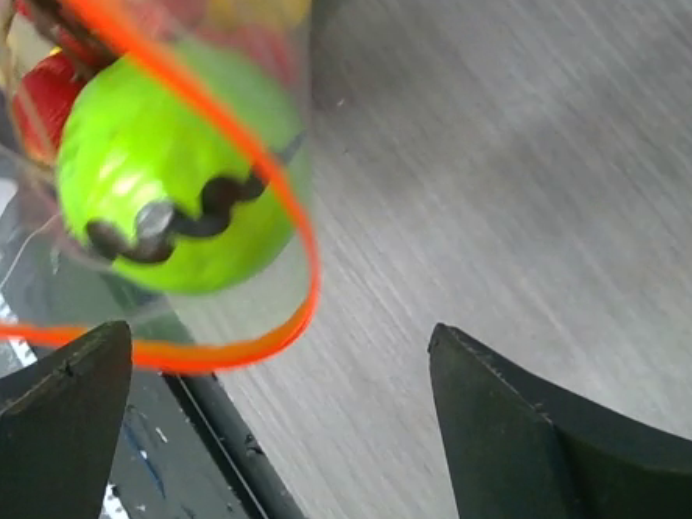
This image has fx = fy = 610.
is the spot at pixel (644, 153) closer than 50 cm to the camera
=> Yes
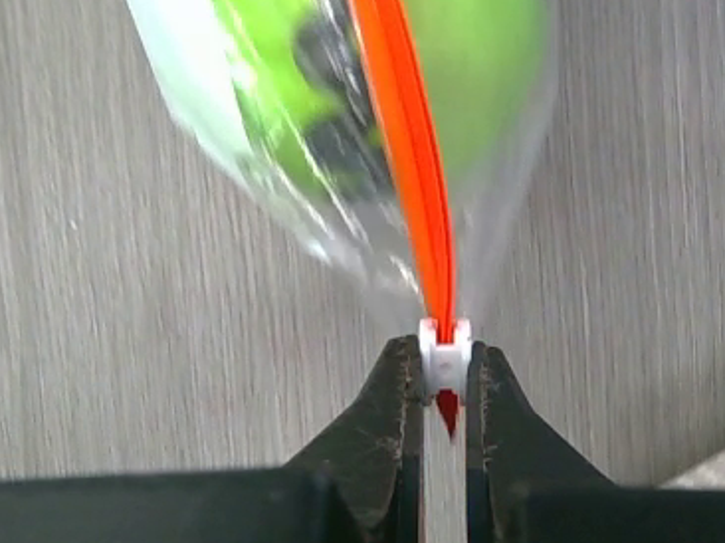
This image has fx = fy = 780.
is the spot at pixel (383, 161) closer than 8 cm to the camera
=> No
